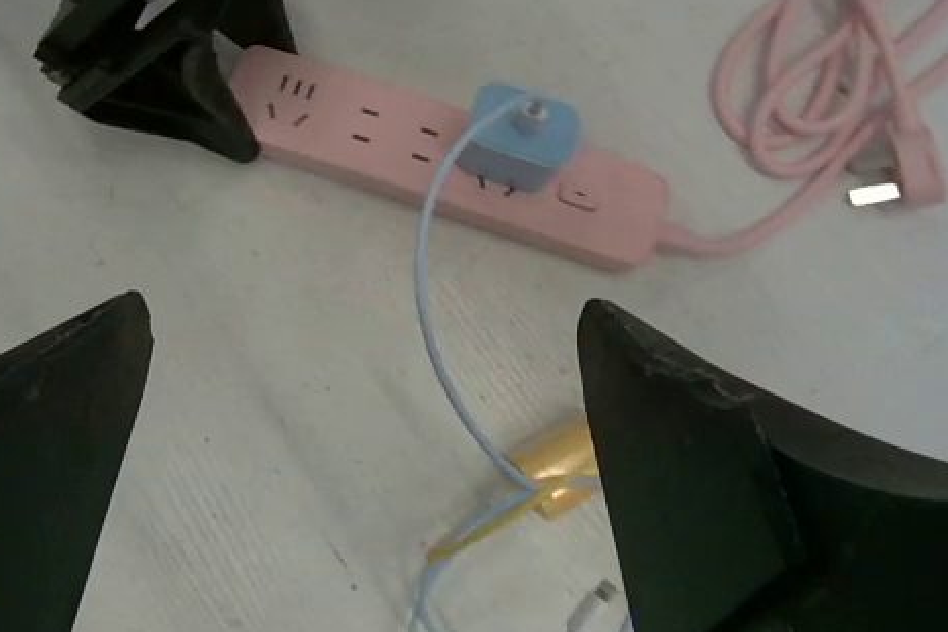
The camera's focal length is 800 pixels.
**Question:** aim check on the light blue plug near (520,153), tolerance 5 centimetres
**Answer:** no

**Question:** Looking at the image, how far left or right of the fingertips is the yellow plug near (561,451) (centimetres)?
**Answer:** 8 centimetres to the right to line up with the yellow plug near (561,451).

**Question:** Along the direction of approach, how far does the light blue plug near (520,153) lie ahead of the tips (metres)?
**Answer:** Approx. 0.14 metres.

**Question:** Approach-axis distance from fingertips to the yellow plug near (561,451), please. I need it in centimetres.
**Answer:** Roughly 6 centimetres ahead of the tips.

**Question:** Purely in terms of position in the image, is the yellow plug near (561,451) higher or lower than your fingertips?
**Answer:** The yellow plug near (561,451) is lower in the image.

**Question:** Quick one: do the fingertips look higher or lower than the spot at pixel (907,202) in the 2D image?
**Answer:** The fingertips are lower in the 2D image.

